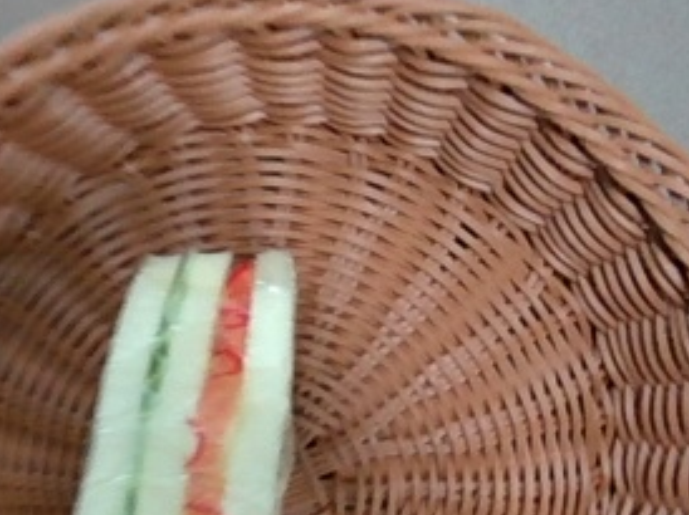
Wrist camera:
Comparing how far the point at (199,486) and the point at (305,476) are from the camera, the nearer is the point at (199,486).
The vector from the point at (655,410) to the point at (199,486) has a length of 14 cm.
From where the picture was taken, the point at (655,1) is about 31 cm away.
The depth of the point at (589,249) is 29 cm.
The range from the camera to the point at (526,310) is 31 cm.
The photo places the point at (292,237) at a depth of 30 cm.
The camera depth at the point at (655,410) is 29 cm.
